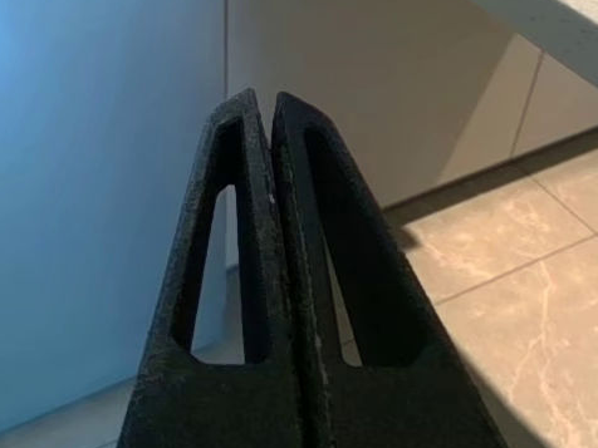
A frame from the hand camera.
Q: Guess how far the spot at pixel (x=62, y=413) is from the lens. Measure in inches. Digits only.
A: 49.0
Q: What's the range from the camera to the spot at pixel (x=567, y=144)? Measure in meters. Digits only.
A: 1.714
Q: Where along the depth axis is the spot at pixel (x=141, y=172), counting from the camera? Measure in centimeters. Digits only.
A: 99.4
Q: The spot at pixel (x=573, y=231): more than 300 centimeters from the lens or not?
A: no
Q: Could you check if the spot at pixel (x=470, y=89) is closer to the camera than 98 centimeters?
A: no
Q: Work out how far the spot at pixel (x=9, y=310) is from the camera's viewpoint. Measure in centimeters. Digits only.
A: 103.5
